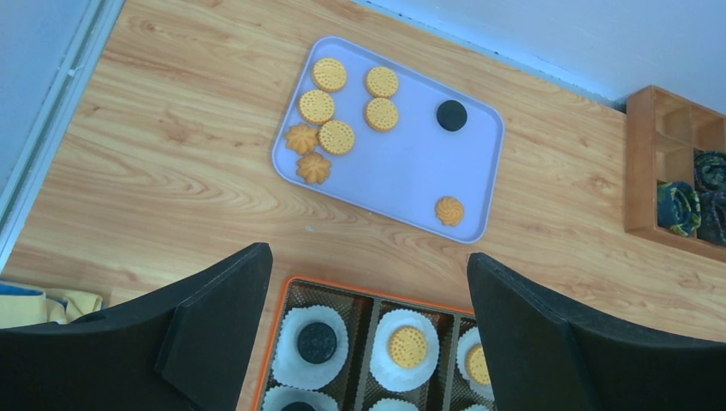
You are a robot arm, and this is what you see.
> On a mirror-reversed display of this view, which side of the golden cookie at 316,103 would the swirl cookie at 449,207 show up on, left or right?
left
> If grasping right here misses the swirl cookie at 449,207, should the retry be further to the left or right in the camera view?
right
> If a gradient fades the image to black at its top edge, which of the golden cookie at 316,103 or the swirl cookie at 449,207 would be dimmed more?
the golden cookie
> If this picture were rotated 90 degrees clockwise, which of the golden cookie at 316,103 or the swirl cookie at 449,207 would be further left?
the swirl cookie
